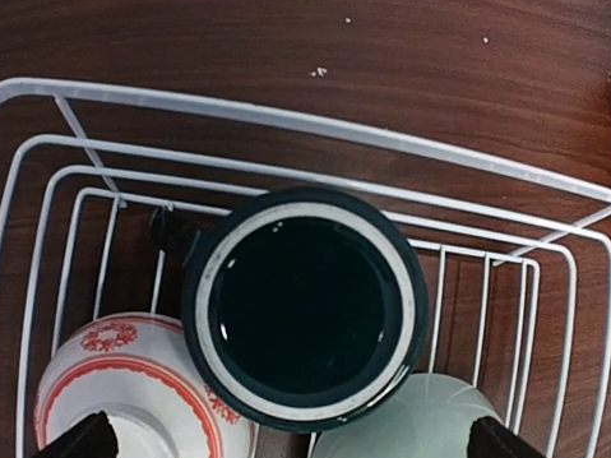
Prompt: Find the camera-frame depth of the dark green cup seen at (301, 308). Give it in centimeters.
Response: The camera is 13.4 centimeters from the dark green cup seen at (301, 308).

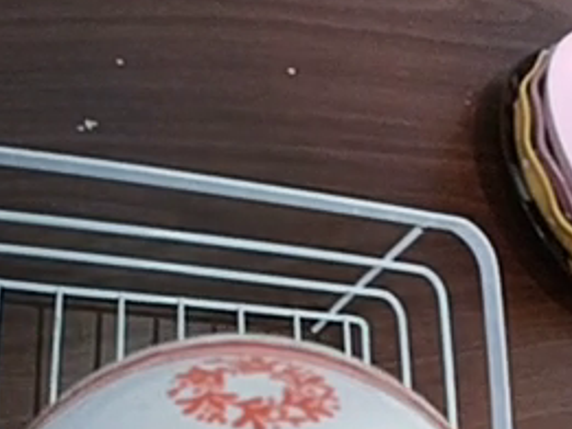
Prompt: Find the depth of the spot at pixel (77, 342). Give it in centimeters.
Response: The camera is 34.8 centimeters from the spot at pixel (77, 342).

